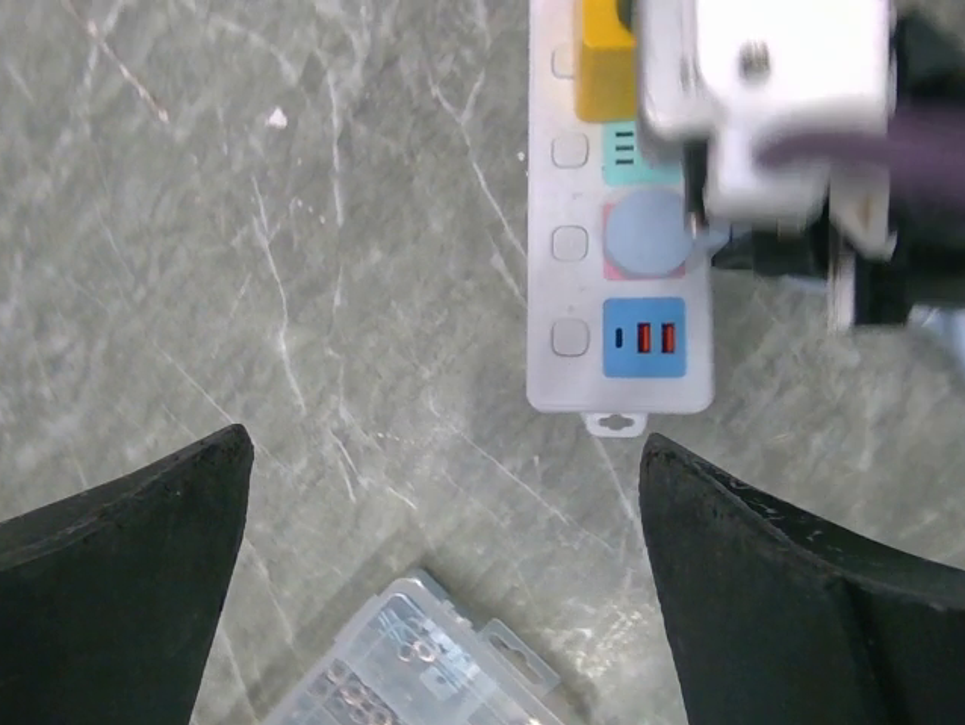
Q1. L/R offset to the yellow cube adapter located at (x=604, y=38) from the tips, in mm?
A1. 51 mm to the right

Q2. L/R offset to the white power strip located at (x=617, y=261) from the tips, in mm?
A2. 67 mm to the right

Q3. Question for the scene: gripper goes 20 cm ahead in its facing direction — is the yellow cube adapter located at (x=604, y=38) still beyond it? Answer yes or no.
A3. no

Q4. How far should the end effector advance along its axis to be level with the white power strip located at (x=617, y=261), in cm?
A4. roughly 13.0 cm

